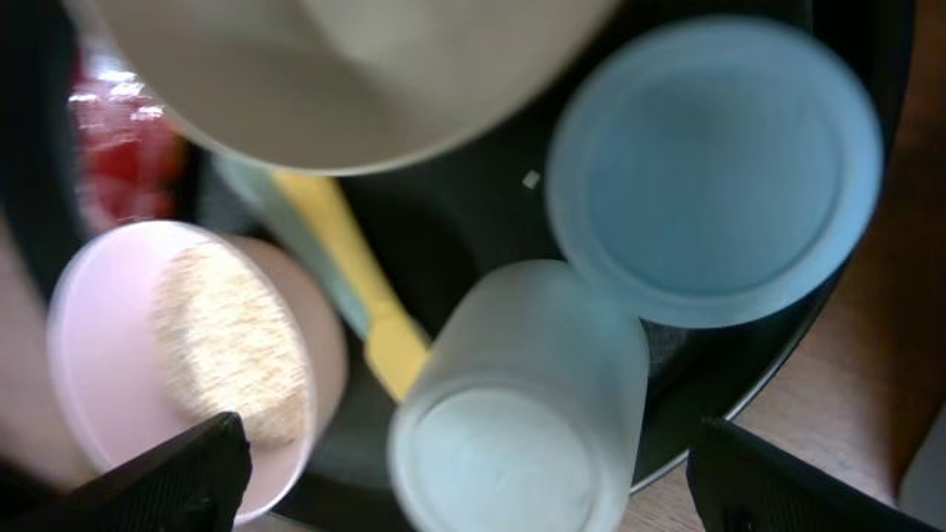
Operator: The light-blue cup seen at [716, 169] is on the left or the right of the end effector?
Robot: right
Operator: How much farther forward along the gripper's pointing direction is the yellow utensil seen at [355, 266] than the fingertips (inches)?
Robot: ~4.2 inches
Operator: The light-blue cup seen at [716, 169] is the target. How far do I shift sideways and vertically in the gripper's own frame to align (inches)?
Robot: 1.8 inches to the right and 2.0 inches up
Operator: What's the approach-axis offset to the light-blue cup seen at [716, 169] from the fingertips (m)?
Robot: ~0.015 metres
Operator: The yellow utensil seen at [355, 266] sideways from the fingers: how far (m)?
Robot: 0.047 metres to the left
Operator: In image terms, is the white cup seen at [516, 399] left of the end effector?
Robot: no
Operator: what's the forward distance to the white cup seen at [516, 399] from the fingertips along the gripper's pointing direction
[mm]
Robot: ~11 millimetres
